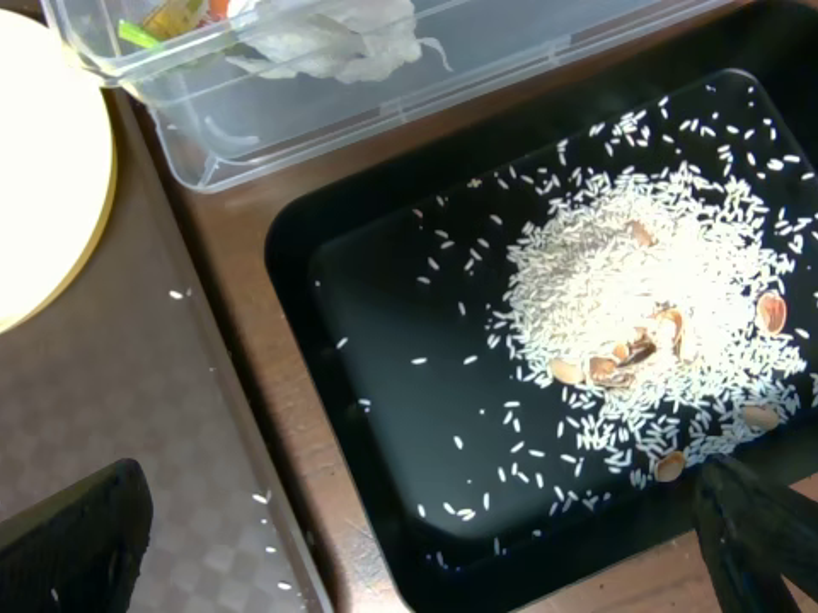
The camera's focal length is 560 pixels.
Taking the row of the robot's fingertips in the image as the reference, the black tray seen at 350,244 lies above it.
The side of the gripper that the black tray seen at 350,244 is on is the left.
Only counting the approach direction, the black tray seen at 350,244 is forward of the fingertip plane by 19.0 cm.
